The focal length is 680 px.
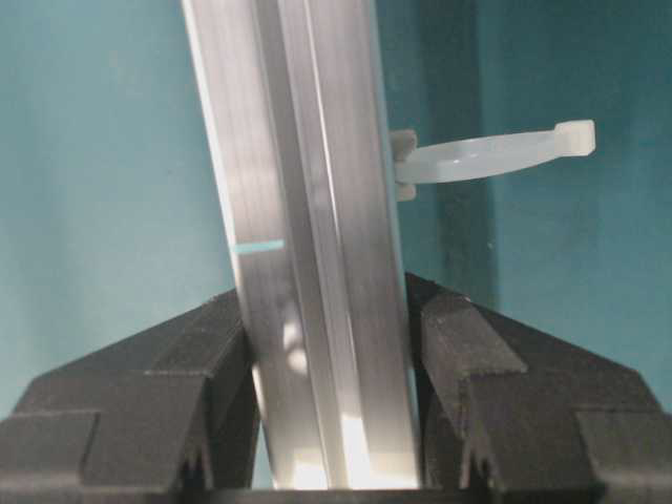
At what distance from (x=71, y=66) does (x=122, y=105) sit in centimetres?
1.5

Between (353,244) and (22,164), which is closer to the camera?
(353,244)

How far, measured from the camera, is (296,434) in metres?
0.12

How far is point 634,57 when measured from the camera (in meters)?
0.16

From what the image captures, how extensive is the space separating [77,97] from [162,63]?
0.077 ft

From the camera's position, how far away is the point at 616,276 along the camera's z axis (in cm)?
17.9

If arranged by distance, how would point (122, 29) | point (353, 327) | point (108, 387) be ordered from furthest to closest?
point (122, 29)
point (353, 327)
point (108, 387)

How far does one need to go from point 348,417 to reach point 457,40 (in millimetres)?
92

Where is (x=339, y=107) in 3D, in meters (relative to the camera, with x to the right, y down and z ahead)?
(0.001, -0.025, 0.108)

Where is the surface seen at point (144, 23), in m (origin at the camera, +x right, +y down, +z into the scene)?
(-0.045, -0.057, 0.161)

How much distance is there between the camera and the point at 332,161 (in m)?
0.11

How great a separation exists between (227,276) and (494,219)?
72mm

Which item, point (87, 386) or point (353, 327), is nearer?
point (87, 386)

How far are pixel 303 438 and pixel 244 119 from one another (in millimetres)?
57

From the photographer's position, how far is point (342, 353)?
0.12m

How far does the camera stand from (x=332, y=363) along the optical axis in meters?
0.12

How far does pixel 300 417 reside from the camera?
121mm

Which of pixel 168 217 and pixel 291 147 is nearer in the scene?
pixel 291 147

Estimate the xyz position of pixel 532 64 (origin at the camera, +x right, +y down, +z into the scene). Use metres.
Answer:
(0.047, -0.047, 0.160)

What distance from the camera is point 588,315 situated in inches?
7.20

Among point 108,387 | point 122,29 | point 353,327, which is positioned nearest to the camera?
point 108,387

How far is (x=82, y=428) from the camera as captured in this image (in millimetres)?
76

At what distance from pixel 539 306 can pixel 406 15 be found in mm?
83
